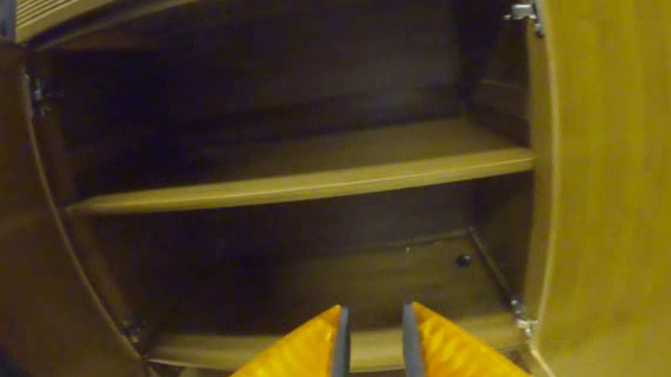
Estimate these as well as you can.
A straight line from point column 397, row 281 to the bare shelf @ column 310, row 167 would be 0.309 m long.
The 3D distance between point column 633, row 261 and point column 511, row 33 comes to 0.262 m.
The camera sees point column 232, row 311 at a depth of 0.548 m.
Out of the bare shelf @ column 310, row 167 and point column 397, row 281, the one further from the camera is point column 397, row 281.
The picture puts point column 530, row 225 at a depth of 0.348 m.
Measured from the camera, point column 534, row 71 is 0.279 m away.
Out of point column 633, row 261 and point column 359, row 101, closest to the camera is point column 633, row 261.
From where the picture was taken, point column 511, row 33 is about 0.311 m away.
